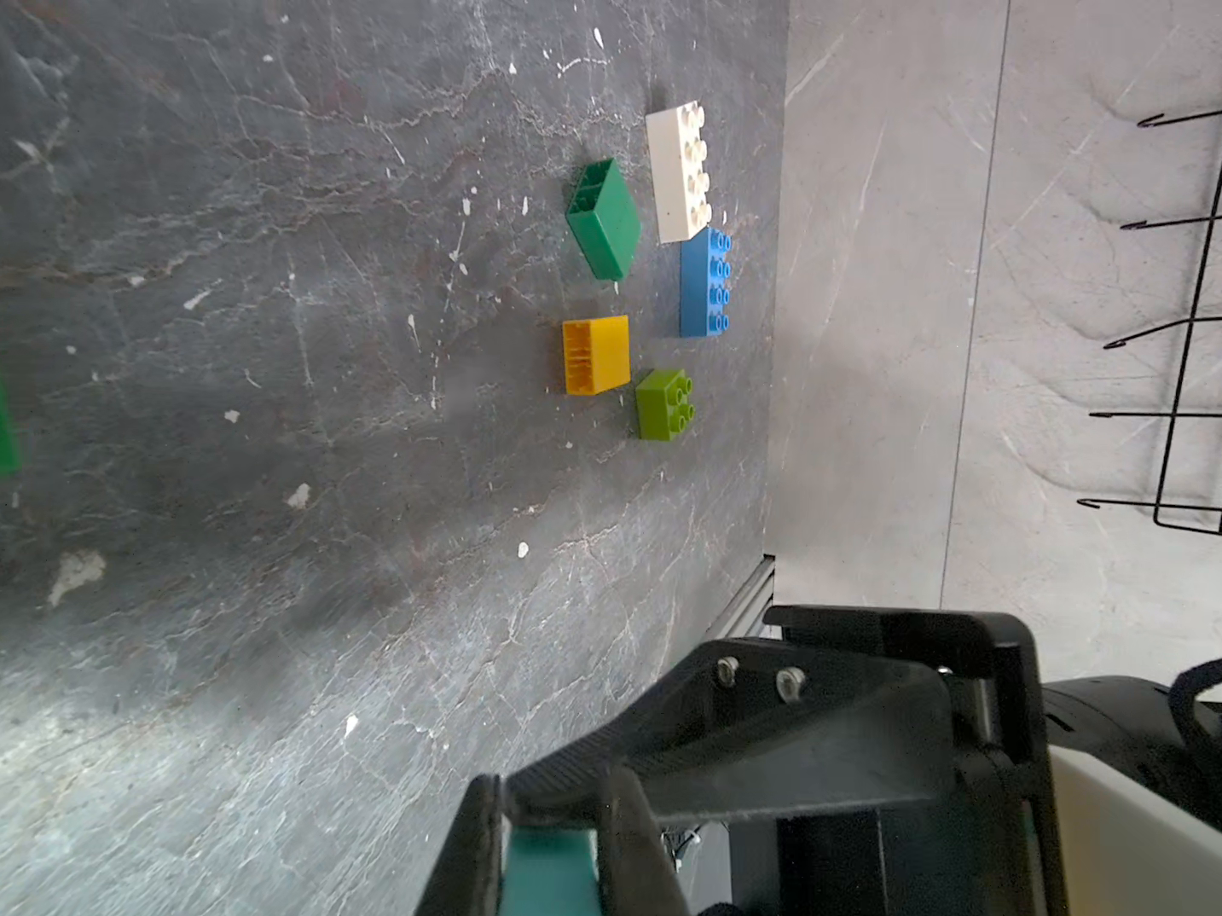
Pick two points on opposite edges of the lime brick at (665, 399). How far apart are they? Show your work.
True span ≈ 4.0 cm
Edge pixels: (665, 369), (665, 441)
Span in the image = 441 - 369 = 72 px
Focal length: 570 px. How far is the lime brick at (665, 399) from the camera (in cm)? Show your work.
Depth = focal length × true span / span in the image = 570 × 4.0 / 72 = 31.7 cm
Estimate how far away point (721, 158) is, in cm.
42.5
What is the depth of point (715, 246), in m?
0.366
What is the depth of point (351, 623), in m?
0.179
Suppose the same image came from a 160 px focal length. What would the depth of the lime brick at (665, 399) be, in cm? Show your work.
Depth = focal length × true span / span in the image = 160 × 4.0 / 72 = 8.9 cm
